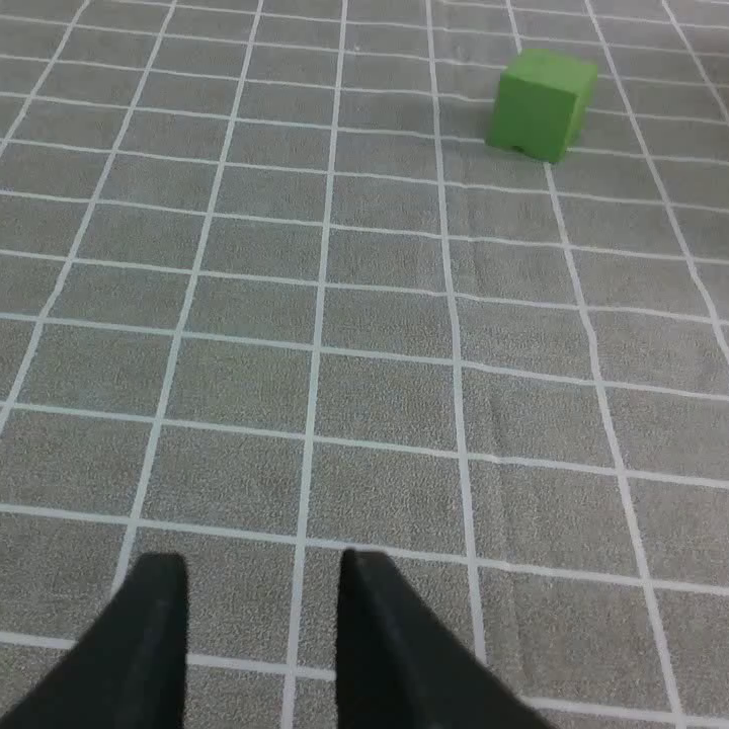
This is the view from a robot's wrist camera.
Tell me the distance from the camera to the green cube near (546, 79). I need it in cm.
The picture puts the green cube near (546, 79) at a depth of 39cm.

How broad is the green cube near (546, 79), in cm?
In reality, the green cube near (546, 79) is 4cm wide.

